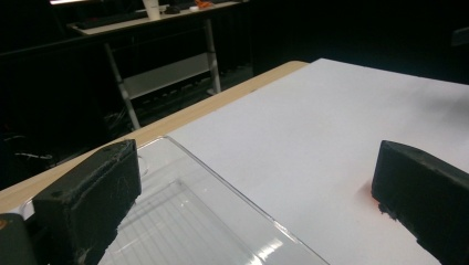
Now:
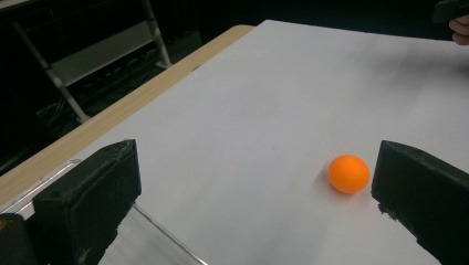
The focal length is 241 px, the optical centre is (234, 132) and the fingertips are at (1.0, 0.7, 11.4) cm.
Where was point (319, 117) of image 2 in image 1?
[365, 141]
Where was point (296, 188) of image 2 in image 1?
[340, 193]
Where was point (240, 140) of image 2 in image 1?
[290, 151]
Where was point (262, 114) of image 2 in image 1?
[312, 132]
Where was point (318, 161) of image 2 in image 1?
[362, 175]
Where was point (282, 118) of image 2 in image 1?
[330, 138]
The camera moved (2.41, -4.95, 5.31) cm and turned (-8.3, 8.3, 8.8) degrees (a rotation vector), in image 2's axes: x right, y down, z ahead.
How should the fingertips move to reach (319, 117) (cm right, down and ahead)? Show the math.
Same point in image 1: (365, 141)
Lens distortion: small
Without the rotation = (365, 141) rotated by (8.3, -8.3, -8.8) degrees = (321, 90)
Parallax in y = 90 - 117 = -27 px
Pixels from centre = 90 - 132 = -42 px
Depth = (focal length * move down - pixels from centre * move ahead) / parallax = (241 * (-4.95) - (-42) * 5.31) / (-27) = (-1192.95 - (-223.02)) / (-27) = -969.93 / (-27) = 35.9 cm
Right of the camera = (x - centre x) * depth / focal length = (319 - 234) * 35.9 / 241 = 12.7 cm
Down from the camera = (y - centre y) * depth / focal length = (117 - 132) * 35.9 / 241 = -2.2 cm
From the fingertips = (right, down, depth) - fingertips = (12.7, -2.2, 35.9) - (1.0, 0.7, 11.4) = (11.7, -2.9, 24.5) cm
Between the fingers? no
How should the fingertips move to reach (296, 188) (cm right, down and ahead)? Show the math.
Same point in image 1: (340, 193)
Lens distortion: small
Without the rotation = (340, 193) rotated by (8.3, -8.3, -8.8) degrees = (304, 142)
Parallax in y = 142 - 188 = -46 px
Pixels from centre = 142 - 132 = 10 px
Depth = (focal length * move down - pixels from centre * move ahead) / parallax = (241 * (-4.95) - 10 * 5.31) / (-46) = (-1192.95 - 53.1) / (-46) = -1246.05 / (-46) = 27.1 cm
Right of the camera = (x - centre x) * depth / focal length = (296 - 234) * 27.1 / 241 = 7.0 cm
Down from the camera = (y - centre y) * depth / focal length = (188 - 132) * 27.1 / 241 = 6.3 cm
From the fingertips = (right, down, depth) - fingertips = (7.0, 6.3, 27.1) - (1.0, 0.7, 11.4) = (6.0, 5.6, 15.7) cm
Between the fingers? no
